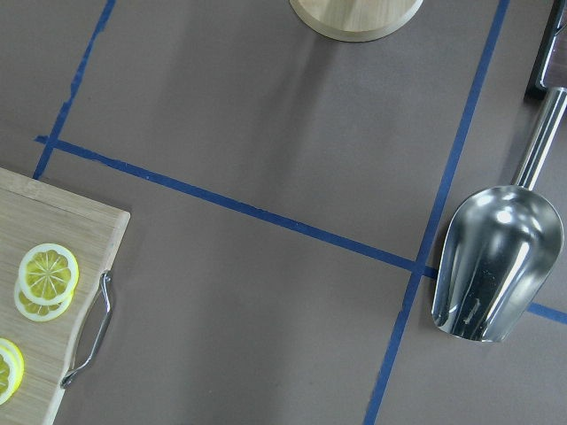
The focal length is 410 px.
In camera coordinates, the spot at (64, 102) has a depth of 43.6 cm.
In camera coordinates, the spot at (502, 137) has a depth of 41.0 cm.
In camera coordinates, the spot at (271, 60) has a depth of 43.1 cm.
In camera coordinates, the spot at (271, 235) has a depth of 41.0 cm.
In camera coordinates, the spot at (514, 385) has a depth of 38.3 cm.
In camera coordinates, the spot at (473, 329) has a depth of 37.4 cm.
